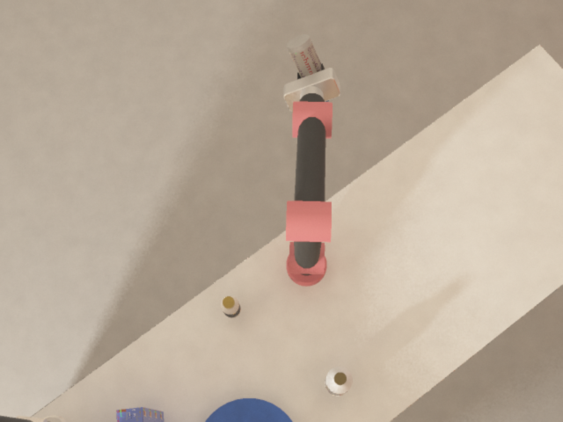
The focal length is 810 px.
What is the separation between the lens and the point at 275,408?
2025 mm

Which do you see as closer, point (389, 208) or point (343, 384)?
point (343, 384)

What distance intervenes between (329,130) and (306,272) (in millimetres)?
400

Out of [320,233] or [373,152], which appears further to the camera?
[373,152]

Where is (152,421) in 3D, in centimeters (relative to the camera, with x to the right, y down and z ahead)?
(-29.8, 48.7, 187.8)

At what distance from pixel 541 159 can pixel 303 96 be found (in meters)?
0.750

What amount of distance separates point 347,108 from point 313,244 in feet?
4.575

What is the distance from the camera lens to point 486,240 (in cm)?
215.2

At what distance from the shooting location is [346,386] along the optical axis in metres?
1.938

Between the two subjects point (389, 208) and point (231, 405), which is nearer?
point (231, 405)

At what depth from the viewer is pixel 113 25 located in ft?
10.238

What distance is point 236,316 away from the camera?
82.32 inches

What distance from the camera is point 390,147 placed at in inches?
116.61

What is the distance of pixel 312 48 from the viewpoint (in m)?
1.970

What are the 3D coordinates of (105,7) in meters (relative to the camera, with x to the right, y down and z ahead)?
(-0.682, -0.787, 3.142)

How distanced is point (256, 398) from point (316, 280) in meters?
0.335

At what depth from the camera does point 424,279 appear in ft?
6.978
